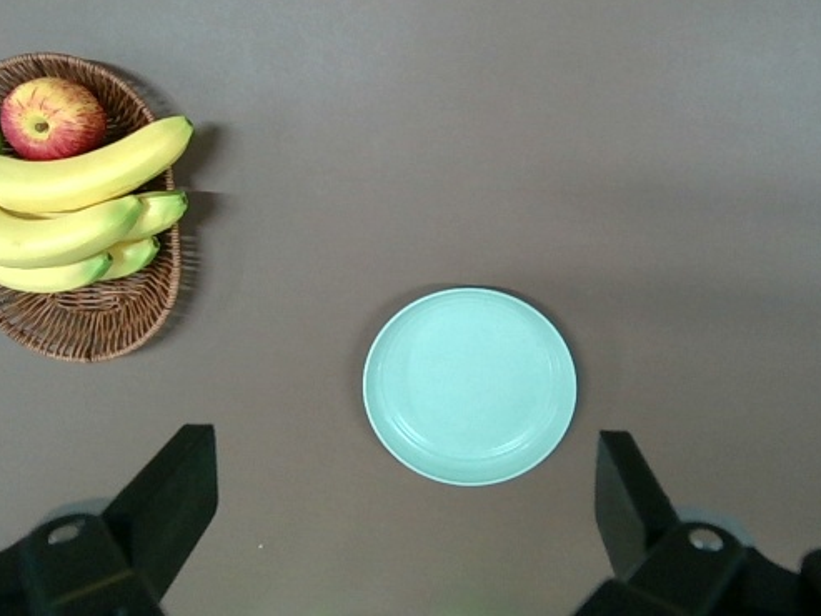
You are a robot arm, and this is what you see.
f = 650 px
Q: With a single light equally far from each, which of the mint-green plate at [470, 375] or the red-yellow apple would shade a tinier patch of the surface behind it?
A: the red-yellow apple
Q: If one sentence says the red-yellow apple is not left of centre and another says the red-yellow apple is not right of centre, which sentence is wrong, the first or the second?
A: the first
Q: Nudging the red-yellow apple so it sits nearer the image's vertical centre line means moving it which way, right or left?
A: right
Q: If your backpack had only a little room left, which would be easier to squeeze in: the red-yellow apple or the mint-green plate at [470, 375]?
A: the red-yellow apple
